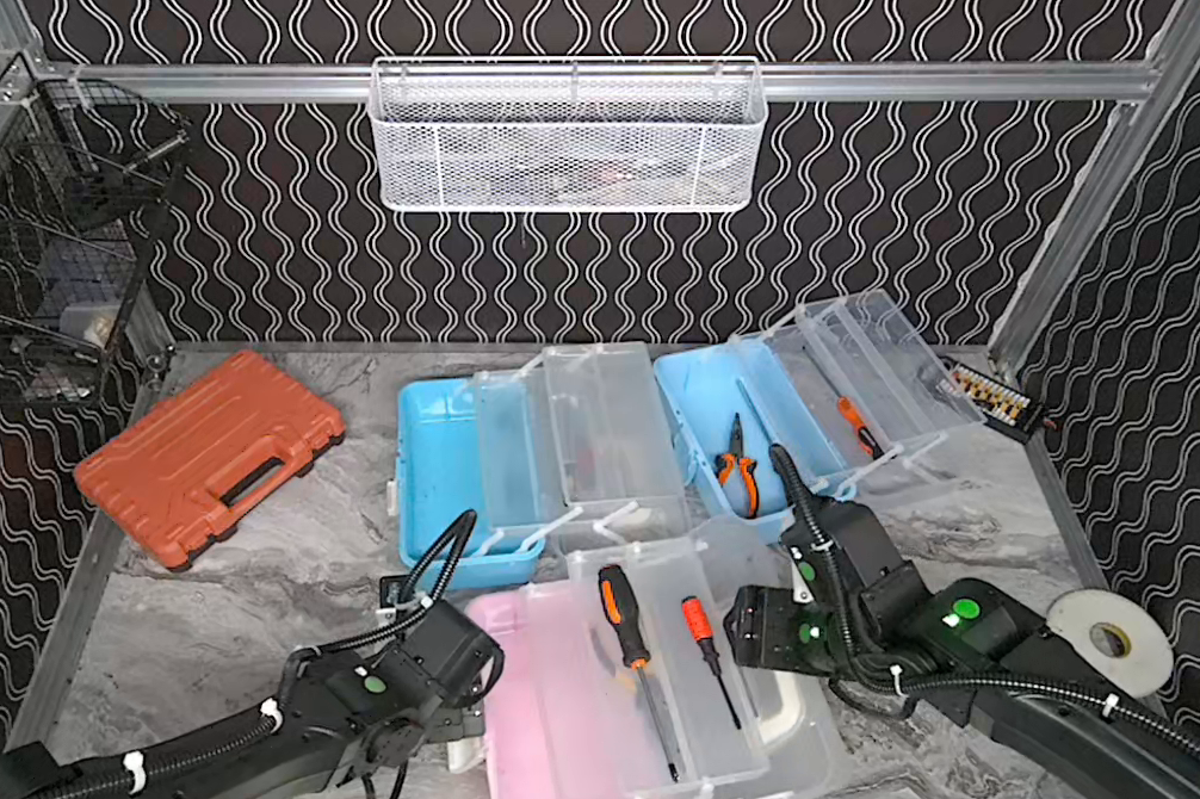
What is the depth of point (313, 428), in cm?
107.2
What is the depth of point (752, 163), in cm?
91.9
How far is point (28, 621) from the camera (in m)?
0.98
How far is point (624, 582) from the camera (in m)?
0.82
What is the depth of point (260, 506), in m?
1.05
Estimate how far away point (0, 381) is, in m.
0.91
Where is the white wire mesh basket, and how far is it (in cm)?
(529, 124), 60.8 cm
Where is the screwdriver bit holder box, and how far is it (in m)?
(1006, 406), 1.136 m
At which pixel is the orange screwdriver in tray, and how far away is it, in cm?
(845, 407), 103.5 cm
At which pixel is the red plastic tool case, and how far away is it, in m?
(181, 477), 1.028 m
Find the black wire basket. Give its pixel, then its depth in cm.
(43, 252), 96.8 cm
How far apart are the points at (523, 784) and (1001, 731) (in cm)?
46.0
